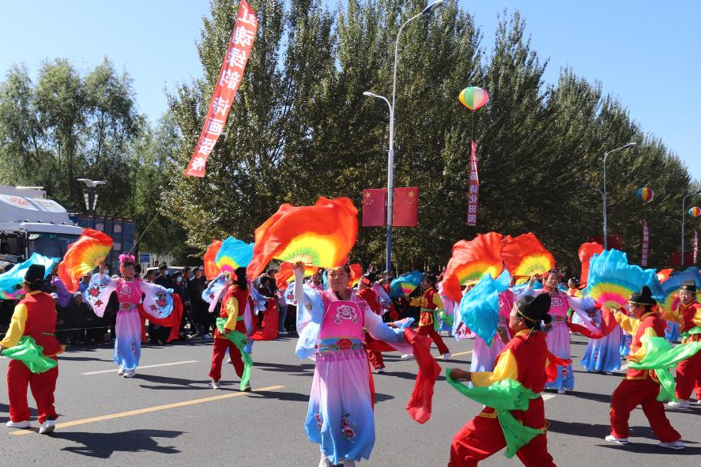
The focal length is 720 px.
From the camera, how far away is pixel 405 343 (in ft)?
19.9

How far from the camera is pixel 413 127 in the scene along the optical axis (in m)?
29.5

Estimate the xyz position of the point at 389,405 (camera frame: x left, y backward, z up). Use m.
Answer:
(-0.49, -9.07, -2.19)

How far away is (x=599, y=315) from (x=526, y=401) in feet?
15.2

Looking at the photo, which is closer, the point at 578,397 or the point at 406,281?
the point at 578,397

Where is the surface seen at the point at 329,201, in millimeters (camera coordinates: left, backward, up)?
(172, -5767, 256)

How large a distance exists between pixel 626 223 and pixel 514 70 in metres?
19.8

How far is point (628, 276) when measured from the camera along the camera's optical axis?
8.24 meters

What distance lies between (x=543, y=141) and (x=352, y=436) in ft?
94.8

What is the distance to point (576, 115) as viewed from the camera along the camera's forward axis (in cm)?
4335

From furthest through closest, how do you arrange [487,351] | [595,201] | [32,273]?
[595,201]
[487,351]
[32,273]

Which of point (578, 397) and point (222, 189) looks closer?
point (578, 397)

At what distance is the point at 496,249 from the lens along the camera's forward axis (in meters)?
8.23

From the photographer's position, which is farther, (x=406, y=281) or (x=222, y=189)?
(x=222, y=189)

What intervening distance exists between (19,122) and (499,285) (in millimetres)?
34904

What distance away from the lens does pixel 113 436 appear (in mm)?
6974

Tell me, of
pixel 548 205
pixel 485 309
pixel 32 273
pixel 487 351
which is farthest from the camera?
pixel 548 205

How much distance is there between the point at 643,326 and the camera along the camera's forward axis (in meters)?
7.26

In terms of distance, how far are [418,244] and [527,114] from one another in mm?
8565

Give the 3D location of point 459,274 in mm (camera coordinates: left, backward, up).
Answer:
(-1209, -8048, -460)

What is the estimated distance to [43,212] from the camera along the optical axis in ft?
66.8

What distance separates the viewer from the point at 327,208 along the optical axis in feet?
18.6

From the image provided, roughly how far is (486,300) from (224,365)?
25.3 ft
